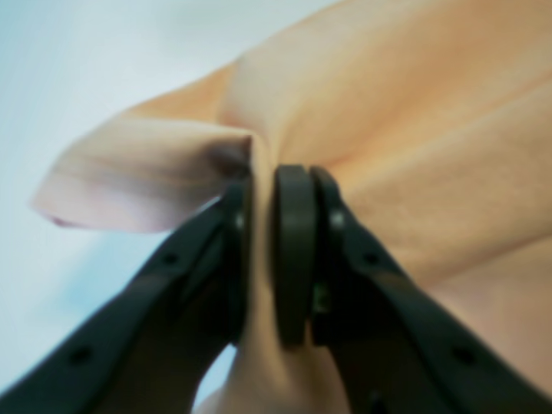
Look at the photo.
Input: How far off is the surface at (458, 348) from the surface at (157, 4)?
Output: Approx. 25.7 centimeters.
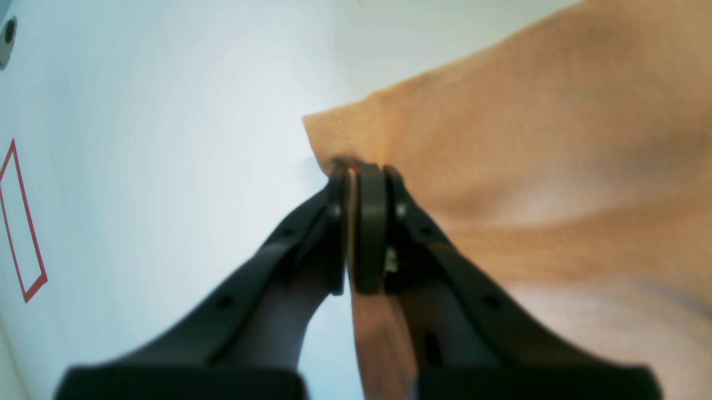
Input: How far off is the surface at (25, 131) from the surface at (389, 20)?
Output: Approx. 40.4 centimeters.
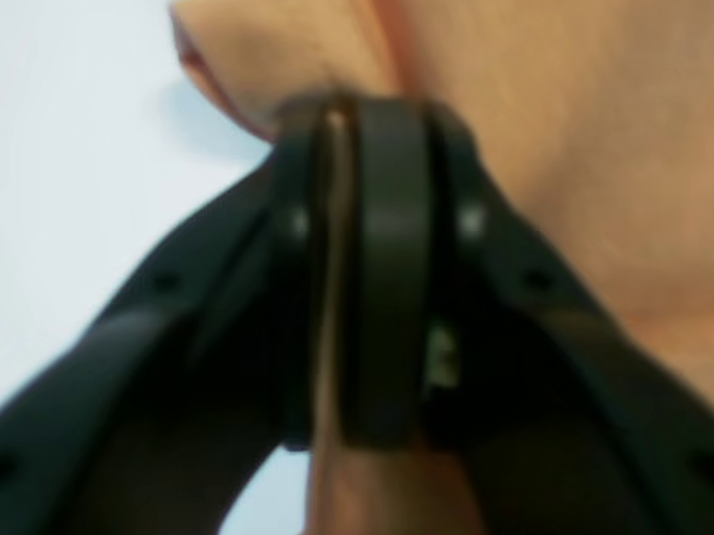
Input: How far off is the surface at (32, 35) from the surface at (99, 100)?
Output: Approx. 1.7 centimeters.
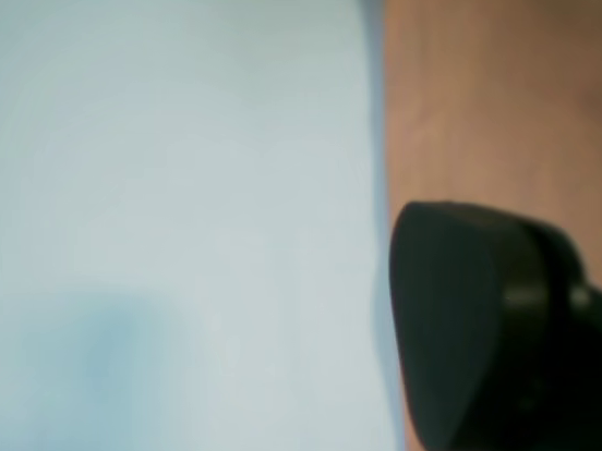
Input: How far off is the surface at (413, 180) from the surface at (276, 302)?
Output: Approx. 6.4 centimeters.
